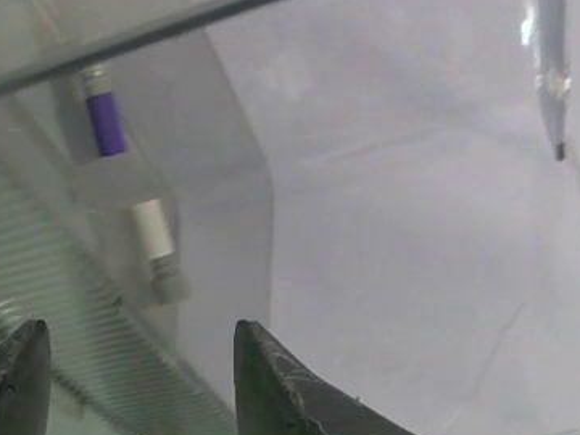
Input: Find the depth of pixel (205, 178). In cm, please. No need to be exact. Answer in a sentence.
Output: Pixel (205, 178) has a depth from the camera of 41 centimetres.
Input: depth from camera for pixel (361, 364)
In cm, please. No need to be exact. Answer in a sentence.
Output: The range from the camera to pixel (361, 364) is 59 centimetres.
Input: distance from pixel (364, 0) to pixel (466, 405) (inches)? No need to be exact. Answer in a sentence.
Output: The direct distance between pixel (364, 0) and pixel (466, 405) works out to 14 inches.
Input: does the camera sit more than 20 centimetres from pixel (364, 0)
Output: yes
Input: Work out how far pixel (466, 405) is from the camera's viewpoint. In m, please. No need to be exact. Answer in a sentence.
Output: The estimated depth of pixel (466, 405) from the camera is 0.59 metres.
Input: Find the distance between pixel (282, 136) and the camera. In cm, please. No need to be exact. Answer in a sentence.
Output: The camera sees pixel (282, 136) at a depth of 42 centimetres.
